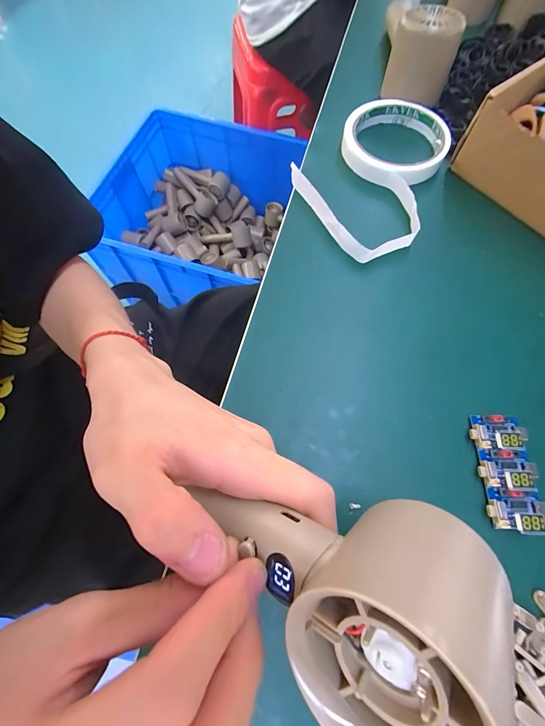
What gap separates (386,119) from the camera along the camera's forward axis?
1.003 feet

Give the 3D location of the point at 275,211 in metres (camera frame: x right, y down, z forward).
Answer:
(0.008, -0.482, 1.007)

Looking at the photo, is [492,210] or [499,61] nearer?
[492,210]

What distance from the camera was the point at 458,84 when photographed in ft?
1.015

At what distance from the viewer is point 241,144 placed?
88.5 cm

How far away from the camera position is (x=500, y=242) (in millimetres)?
263

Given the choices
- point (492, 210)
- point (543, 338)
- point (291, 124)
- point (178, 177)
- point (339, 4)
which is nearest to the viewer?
point (543, 338)

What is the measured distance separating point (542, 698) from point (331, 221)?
303 millimetres

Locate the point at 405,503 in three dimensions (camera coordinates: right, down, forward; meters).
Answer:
(0.053, 0.055, 0.123)

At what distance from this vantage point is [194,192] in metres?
0.937

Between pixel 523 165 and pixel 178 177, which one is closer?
pixel 523 165

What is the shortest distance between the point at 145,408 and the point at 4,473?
242mm

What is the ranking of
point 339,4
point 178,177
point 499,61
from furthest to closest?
point 178,177 → point 339,4 → point 499,61

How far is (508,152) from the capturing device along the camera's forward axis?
9.31 inches

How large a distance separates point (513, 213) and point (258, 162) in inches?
32.33

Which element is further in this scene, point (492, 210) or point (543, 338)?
point (492, 210)

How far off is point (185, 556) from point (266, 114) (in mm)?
1090

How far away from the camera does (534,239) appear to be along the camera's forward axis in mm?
257

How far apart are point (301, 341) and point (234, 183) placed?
88.6 cm

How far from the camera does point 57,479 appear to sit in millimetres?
303

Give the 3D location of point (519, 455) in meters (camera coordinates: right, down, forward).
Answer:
(0.149, 0.056, 0.187)

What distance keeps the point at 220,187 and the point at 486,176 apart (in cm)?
86.1

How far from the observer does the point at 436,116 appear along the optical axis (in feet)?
0.945
